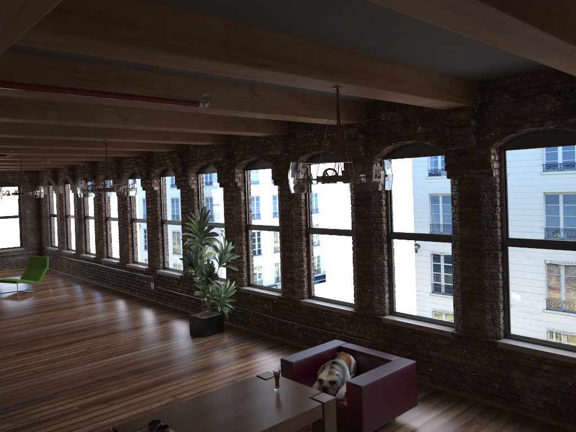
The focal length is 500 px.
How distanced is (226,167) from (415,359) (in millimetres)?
4304

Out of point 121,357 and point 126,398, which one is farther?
point 121,357

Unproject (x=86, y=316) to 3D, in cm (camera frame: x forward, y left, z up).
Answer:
(956, 387, -238)

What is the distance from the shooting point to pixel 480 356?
5.31 m

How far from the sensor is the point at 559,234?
487 cm

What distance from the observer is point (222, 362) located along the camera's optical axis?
22.3ft

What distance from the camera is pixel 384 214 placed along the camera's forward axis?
630 centimetres

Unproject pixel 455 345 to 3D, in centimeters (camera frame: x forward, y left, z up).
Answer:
(552, -186, -169)

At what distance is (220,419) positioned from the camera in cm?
391

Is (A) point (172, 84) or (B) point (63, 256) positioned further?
(B) point (63, 256)

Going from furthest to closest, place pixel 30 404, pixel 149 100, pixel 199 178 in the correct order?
pixel 199 178, pixel 30 404, pixel 149 100

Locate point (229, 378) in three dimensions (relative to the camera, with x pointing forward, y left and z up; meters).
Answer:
(6.20, 0.72, -2.31)

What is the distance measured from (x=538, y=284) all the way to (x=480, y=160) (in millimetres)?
1377

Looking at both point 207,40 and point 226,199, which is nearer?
point 207,40

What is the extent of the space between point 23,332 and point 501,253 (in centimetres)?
783

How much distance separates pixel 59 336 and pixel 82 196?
115 inches

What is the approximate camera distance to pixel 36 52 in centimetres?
359

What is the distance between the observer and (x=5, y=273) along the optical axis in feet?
50.5

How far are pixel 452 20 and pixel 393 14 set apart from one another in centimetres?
74

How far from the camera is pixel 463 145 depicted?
5237 millimetres

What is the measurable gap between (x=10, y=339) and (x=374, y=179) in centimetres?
744

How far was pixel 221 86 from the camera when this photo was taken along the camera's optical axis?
4.78 m

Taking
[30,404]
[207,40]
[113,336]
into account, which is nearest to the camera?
[207,40]
